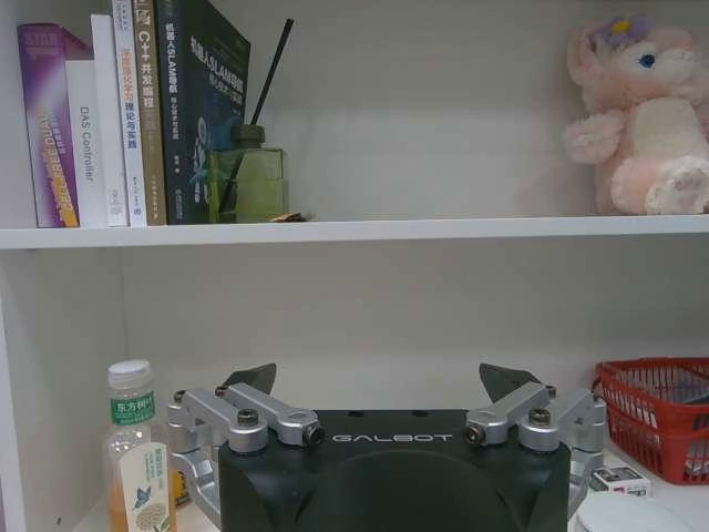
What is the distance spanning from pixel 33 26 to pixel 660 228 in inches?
26.06

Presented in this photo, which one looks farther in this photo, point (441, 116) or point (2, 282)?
point (441, 116)

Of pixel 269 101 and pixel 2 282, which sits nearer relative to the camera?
pixel 2 282

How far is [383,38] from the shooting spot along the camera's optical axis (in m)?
0.629

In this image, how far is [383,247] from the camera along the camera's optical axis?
664mm

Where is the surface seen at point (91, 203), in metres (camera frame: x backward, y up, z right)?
(-0.454, 0.072, -0.277)

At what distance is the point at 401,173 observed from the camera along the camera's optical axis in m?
0.653

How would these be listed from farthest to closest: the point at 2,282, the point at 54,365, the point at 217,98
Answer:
1. the point at 217,98
2. the point at 54,365
3. the point at 2,282

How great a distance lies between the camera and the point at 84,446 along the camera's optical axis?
531 millimetres

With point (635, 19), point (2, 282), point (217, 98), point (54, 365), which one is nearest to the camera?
point (2, 282)

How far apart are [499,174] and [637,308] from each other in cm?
31.9

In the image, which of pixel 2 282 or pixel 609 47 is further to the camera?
pixel 609 47

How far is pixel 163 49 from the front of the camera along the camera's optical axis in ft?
1.436

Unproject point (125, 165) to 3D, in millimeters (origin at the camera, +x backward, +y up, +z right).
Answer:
(-447, 110, -238)

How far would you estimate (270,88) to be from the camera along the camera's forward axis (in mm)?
628

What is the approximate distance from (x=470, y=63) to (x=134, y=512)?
2.312ft

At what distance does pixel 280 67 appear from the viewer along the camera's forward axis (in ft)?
2.051

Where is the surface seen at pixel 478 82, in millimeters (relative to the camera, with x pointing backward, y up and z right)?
(-646, 282, 180)

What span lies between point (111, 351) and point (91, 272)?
4.67 inches

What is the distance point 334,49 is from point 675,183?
465 mm

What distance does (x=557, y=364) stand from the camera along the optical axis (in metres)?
0.703

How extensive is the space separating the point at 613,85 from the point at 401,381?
0.508 meters

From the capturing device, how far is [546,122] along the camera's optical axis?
0.659 m
